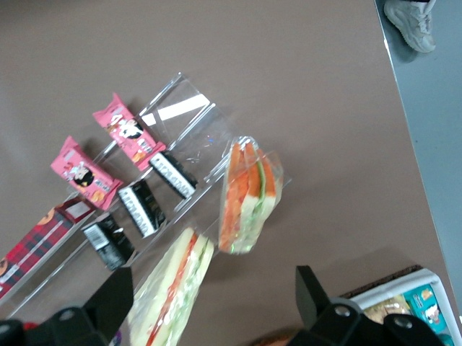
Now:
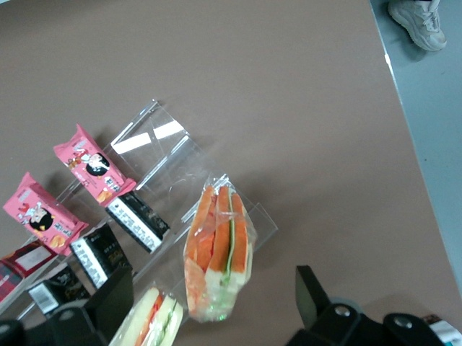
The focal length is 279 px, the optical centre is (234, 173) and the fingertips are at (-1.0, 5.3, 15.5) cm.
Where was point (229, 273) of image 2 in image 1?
[264, 198]
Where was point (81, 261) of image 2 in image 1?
[127, 206]
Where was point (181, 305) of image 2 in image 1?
[212, 242]
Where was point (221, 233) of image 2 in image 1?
[253, 174]
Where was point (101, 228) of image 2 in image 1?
[140, 181]
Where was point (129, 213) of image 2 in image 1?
[168, 165]
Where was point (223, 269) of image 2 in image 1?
[259, 194]
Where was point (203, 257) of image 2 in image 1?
[242, 188]
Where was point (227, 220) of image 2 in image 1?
[256, 163]
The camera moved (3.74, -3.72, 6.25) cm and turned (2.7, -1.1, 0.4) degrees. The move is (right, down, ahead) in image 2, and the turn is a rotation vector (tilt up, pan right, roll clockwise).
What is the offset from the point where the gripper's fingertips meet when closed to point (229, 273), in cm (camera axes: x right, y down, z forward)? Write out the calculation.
Same point in image 1: (264, 198)
Lens distortion: small
Corrected for the turn = (264, 198) rotated by (-2.7, 1.1, -0.4) degrees = (270, 211)
Shift in y = 211 - 273 = -62 px
Pixels from centre = 211 - 173 = 38 px
Depth = (focal length · move down - pixels from centre · move ahead) / shift = (279 · (-3.72) - 38 · 6.25) / (-62) = (-1037.88 - 237.5) / (-62) = -1275.38 / (-62) = 20.6 cm
Right of the camera = (x - centre x) · depth / focal length = (229 - 234) · 20.6 / 279 = -0.4 cm
Down from the camera = (y - centre y) · depth / focal length = (273 - 173) · 20.6 / 279 = 7.4 cm
From the fingertips = (right, down, depth) - fingertips = (-0.4, 7.4, 20.6) - (-1.0, 5.3, 15.5) = (0.6, 2.1, 5.1) cm
Between the fingers? no
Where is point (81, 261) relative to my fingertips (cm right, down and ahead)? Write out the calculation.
Same point in image 1: (127, 206)
Lens distortion: small
Corrected for the turn = (127, 206) rotated by (-2.7, 1.1, -0.4) degrees = (133, 220)
Shift in x = 133 - 81 = 52 px
Pixels from centre = 133 - 234 = -101 px
Depth = (focal length · move right - pixels from centre · move ahead) / shift = (279 · 3.74 - (-101) · 6.25) / 52 = (1043.46 - (-631.25)) / 52 = 1674.71 / 52 = 32.2 cm
Right of the camera ≈ -17.9 cm
Down from the camera ≈ 10.3 cm
From the fingertips = (right, down, depth) - fingertips = (-17.9, 10.3, 32.2) - (-1.0, 5.3, 15.5) = (-16.9, 5.0, 16.7) cm
Between the fingers? no
